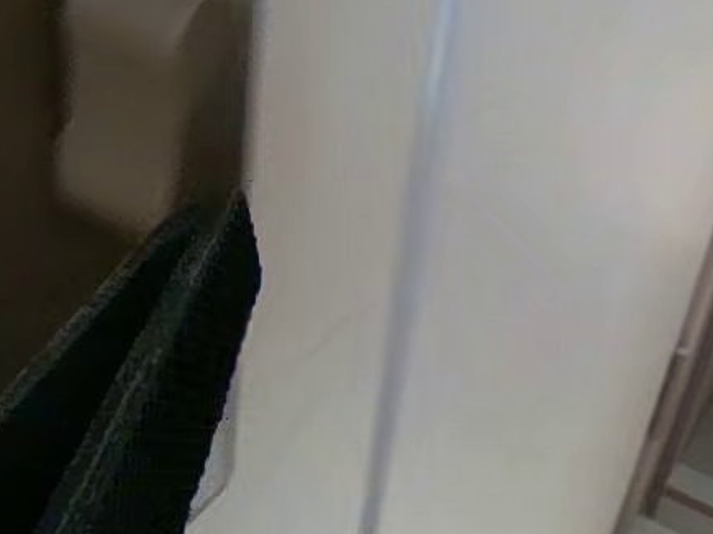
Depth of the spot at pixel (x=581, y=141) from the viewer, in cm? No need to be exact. The camera is 50 centimetres from the spot at pixel (x=581, y=141).
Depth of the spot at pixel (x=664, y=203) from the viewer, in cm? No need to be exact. The camera is 74 centimetres from the spot at pixel (x=664, y=203).
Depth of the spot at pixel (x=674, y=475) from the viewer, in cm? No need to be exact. The camera is 126 centimetres from the spot at pixel (x=674, y=475).
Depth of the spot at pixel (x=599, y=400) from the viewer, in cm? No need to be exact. The camera is 79 centimetres from the spot at pixel (x=599, y=400).
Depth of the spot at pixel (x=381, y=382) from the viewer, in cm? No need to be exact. The camera is 39 centimetres from the spot at pixel (x=381, y=382).
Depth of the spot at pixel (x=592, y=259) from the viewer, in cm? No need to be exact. The camera is 61 centimetres from the spot at pixel (x=592, y=259).
